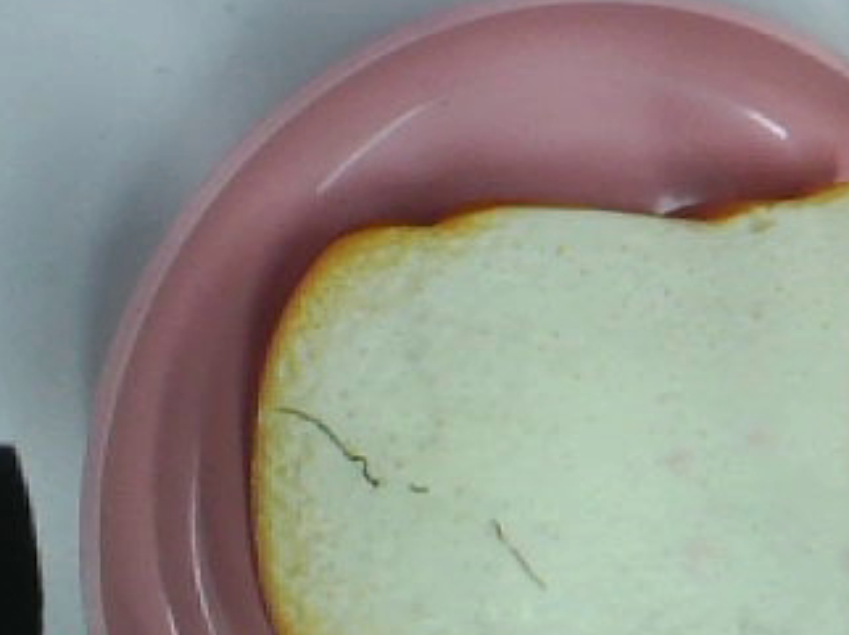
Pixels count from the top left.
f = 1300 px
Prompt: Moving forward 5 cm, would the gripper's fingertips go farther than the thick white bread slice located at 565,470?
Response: no

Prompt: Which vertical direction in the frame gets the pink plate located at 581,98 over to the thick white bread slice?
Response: down

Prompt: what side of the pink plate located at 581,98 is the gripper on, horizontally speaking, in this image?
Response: left

